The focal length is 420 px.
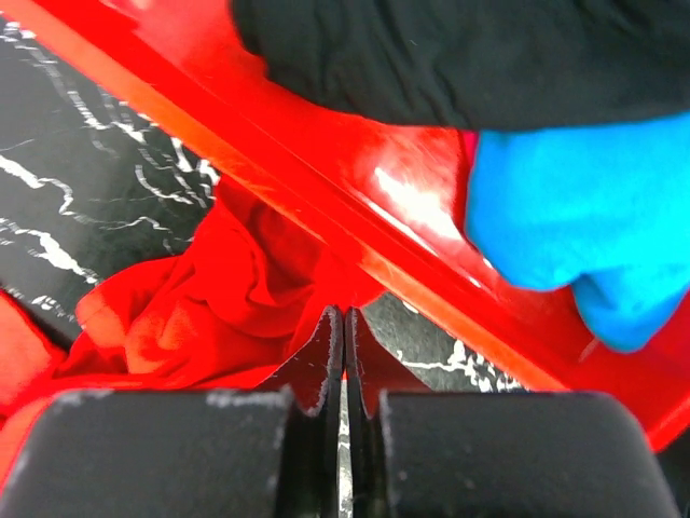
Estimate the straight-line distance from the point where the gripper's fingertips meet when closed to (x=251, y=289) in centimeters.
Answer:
10.2

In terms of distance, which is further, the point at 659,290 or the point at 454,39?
the point at 659,290

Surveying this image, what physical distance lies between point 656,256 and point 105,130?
0.33 metres

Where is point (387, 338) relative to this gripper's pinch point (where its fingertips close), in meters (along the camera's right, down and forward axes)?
(0.029, 0.035, 0.157)

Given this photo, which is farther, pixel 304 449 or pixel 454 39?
pixel 454 39

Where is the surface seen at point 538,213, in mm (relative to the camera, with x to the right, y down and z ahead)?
(100, -27, 222)

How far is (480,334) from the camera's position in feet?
0.72

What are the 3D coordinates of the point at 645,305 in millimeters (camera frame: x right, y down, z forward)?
(173, 25, 244)

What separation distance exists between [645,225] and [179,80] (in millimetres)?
257

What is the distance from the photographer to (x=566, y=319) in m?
0.30

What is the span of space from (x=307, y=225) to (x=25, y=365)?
0.25 meters

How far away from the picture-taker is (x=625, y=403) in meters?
0.27

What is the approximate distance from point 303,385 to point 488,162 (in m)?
0.19

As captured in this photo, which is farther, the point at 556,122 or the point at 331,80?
the point at 331,80

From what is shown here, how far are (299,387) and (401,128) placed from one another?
0.21 meters

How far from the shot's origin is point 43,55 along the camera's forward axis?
25.5 centimetres

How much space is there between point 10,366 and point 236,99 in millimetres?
252

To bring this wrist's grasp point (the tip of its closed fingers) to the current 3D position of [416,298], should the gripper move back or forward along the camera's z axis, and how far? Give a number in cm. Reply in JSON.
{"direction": "forward", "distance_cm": 6.4}

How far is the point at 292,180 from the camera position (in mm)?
217

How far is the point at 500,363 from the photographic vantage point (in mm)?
225

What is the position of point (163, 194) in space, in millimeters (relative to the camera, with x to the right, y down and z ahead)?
(-123, -45, 277)

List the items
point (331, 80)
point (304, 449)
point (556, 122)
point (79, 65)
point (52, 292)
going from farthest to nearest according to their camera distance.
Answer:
point (52, 292) > point (331, 80) > point (556, 122) > point (79, 65) > point (304, 449)

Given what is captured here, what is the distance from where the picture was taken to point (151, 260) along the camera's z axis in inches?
11.20

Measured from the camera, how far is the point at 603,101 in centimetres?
19.3

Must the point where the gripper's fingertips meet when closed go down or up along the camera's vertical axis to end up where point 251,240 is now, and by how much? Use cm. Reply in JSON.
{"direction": "up", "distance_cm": 3.3}

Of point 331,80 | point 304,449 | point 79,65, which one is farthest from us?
point 331,80

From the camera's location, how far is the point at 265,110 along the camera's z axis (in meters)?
0.26
